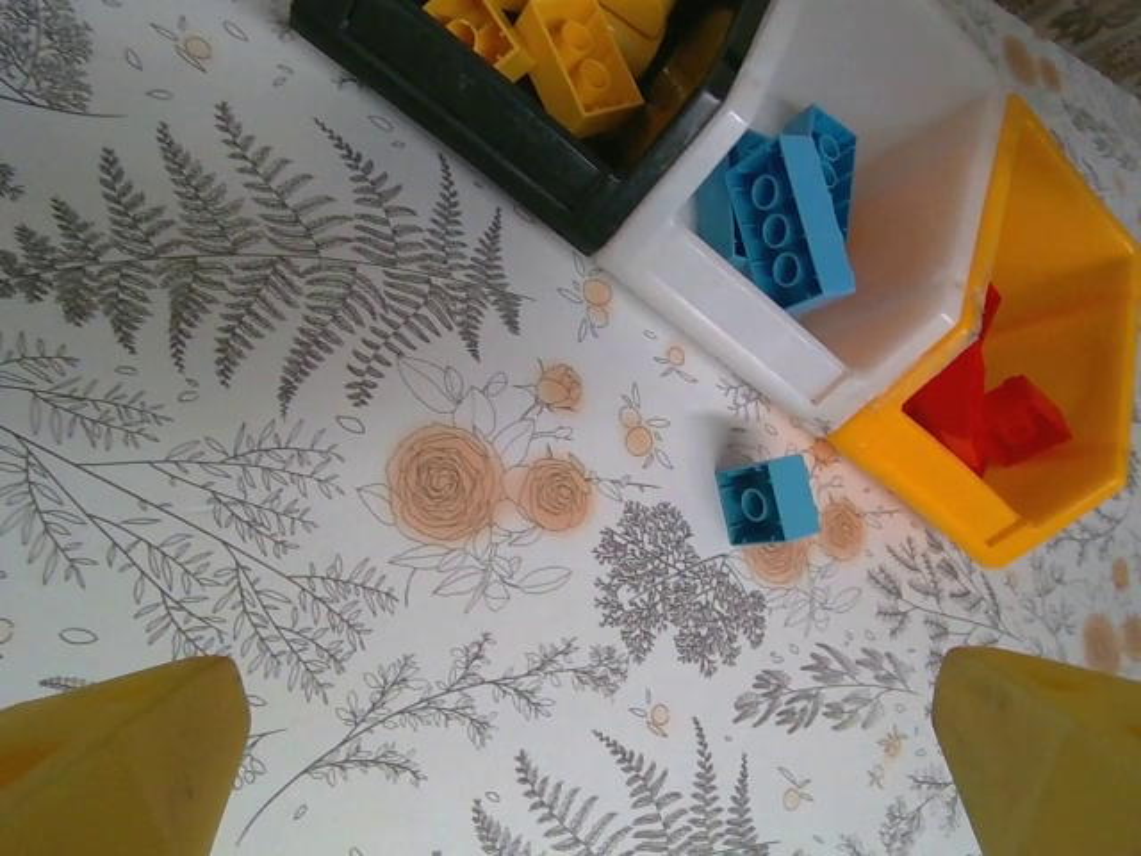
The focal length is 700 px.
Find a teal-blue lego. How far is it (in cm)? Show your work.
Position in the image: (767, 498)
Opposite edges: (725, 513), (810, 493)
Size in the image = sqrt((810 - 725)^2 + (513 - 493)^2) = 87 px
Actual size: about 3.6 cm
Depth = focal length * actual size / size in the image = 700 * 3.6 / 87 = 29.0 cm
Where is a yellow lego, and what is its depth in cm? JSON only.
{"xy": [583, 81], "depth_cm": 26.2}
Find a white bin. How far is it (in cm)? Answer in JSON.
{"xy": [888, 66], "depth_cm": 31.7}
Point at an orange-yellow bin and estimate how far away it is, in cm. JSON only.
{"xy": [1063, 263], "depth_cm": 36.3}
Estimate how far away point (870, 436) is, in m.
0.283
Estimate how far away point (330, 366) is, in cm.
22.2
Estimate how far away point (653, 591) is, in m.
0.264
